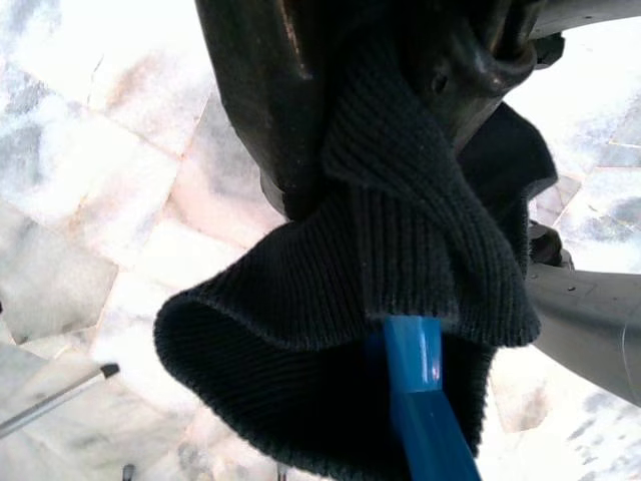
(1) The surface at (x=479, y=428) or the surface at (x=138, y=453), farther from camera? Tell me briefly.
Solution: The surface at (x=138, y=453) lies farther out.
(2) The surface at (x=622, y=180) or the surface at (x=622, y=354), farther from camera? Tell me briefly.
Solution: The surface at (x=622, y=180) lies farther out.
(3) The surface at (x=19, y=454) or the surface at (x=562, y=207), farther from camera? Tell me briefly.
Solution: The surface at (x=19, y=454) lies farther out.
